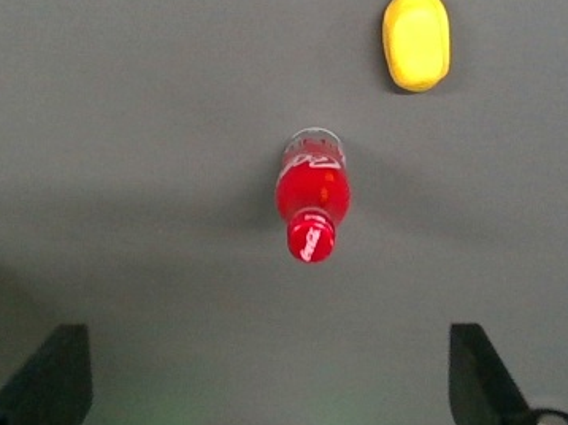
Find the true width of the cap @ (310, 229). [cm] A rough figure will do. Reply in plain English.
The span of the cap @ (310, 229) from edge to edge is 3 centimeters.
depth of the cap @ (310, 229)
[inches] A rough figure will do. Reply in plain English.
Looking through the camera, the cap @ (310, 229) is about 14 inches away.
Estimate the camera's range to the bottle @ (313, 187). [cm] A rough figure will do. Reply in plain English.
The camera is separated from the bottle @ (313, 187) by 40 centimeters.
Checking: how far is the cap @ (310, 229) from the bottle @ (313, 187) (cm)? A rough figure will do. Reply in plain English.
The distance of the cap @ (310, 229) from the bottle @ (313, 187) is about 5 centimeters.
